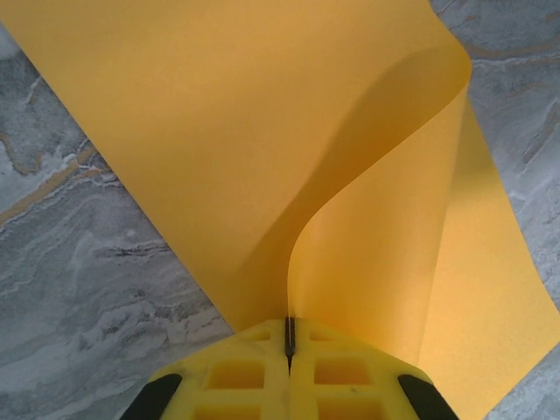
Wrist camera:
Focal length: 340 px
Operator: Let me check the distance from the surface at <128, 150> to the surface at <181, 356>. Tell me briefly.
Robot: The estimated distance from the surface at <181, 356> to the surface at <128, 150> is 5.3cm.
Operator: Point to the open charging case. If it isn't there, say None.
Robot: None
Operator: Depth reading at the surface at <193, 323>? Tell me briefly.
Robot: Seen from the camera, the surface at <193, 323> lies at a depth of 8.8cm.
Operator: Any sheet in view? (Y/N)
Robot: Y
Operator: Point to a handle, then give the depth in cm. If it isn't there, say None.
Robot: None
